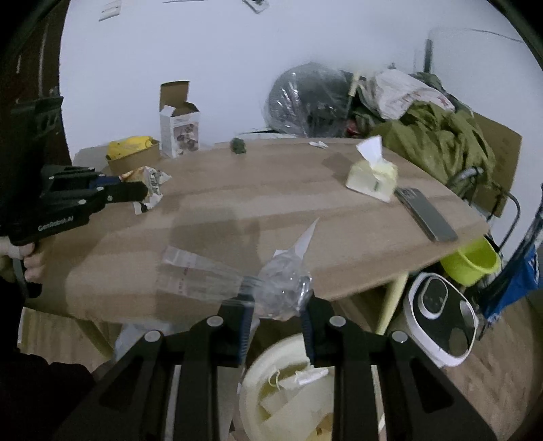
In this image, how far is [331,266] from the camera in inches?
9.44

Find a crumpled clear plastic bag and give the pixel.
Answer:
(282, 288)

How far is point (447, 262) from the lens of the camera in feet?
2.399

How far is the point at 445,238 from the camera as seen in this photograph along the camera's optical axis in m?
0.265

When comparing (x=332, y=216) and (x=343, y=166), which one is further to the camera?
(x=343, y=166)

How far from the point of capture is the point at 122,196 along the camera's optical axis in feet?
0.482

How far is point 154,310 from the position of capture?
0.181 m

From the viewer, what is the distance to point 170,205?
33.2 cm

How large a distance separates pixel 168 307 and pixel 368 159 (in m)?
0.393

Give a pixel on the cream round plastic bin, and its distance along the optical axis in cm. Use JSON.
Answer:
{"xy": [288, 390], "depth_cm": 30.5}

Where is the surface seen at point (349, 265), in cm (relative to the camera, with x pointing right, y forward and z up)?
(9.1, 24.0, -4.8)

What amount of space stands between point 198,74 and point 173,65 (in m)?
0.117

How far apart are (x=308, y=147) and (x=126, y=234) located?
0.536 meters

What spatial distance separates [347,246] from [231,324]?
22.1 cm

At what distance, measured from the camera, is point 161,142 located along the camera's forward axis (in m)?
0.525

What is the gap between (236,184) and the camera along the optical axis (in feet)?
1.299

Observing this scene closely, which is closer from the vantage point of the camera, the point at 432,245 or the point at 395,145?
the point at 432,245

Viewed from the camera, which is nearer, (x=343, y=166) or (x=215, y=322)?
(x=215, y=322)

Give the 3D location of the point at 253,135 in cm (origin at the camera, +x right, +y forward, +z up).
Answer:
(-10.2, 88.9, 41.7)
